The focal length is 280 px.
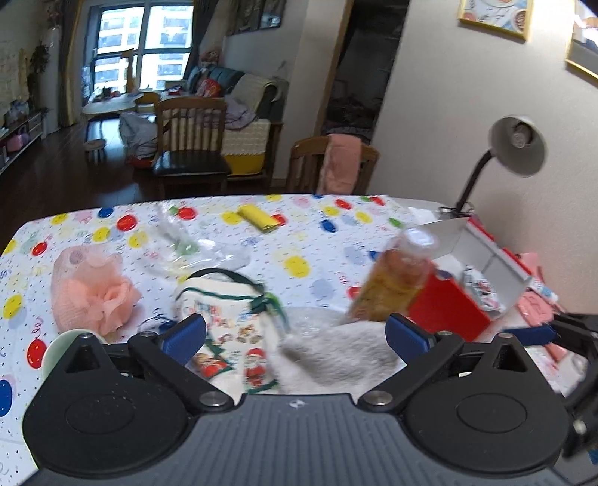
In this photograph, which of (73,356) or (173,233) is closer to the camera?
(73,356)

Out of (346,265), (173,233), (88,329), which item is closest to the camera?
(88,329)

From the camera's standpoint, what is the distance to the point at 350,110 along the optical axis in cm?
322.0

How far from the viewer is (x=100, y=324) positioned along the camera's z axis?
24.8 cm

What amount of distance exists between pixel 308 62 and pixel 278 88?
0.303m

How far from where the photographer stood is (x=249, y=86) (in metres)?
1.929

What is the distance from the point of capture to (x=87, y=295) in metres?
0.247

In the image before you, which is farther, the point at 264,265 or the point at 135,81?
the point at 135,81

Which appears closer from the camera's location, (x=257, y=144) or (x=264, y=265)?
(x=264, y=265)

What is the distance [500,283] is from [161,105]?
1761 millimetres

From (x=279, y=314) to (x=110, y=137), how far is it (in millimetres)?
3510

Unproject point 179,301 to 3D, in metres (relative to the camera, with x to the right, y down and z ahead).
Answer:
(-0.139, 0.064, 0.309)

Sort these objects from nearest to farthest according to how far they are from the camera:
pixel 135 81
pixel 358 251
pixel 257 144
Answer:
1. pixel 358 251
2. pixel 257 144
3. pixel 135 81

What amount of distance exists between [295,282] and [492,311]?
38.7 centimetres

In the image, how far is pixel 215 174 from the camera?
141.2 cm

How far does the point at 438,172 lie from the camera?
0.921 m

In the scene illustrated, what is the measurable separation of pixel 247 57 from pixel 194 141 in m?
1.615

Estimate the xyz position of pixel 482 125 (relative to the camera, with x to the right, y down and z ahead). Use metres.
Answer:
(0.622, -0.409, 0.711)

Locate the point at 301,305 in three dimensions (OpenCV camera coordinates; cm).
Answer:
(0.9, 8.4, 40.1)

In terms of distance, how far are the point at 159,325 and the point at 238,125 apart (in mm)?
1649

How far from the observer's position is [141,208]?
0.509 m

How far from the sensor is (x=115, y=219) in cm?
46.6

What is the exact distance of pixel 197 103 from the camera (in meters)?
1.461
